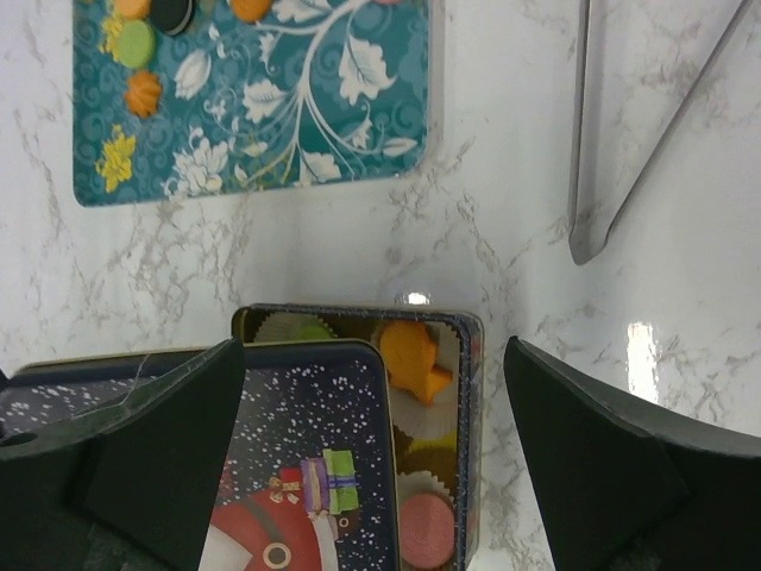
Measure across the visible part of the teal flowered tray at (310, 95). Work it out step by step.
Physical span ≈ 13.7 cm
Edge pixels: (250, 25), (250, 189)
Span in pixels = 189 - 25 = 164 px
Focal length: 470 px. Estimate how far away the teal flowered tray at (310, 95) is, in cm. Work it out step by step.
Depth = focal length × physical span / span in pixels = 470 × 13.7 / 164 = 39.3 cm
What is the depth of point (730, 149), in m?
0.253
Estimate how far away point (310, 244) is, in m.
0.367
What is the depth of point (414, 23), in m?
0.325
